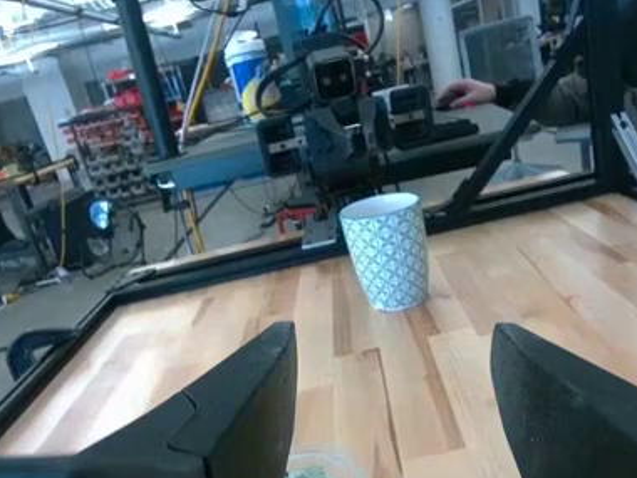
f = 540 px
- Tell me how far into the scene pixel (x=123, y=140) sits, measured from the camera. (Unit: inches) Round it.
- 143 inches.
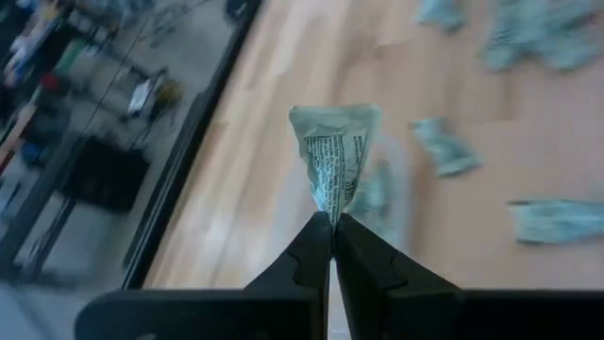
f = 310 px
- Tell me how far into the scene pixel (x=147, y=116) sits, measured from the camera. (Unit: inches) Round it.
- 120 inches.
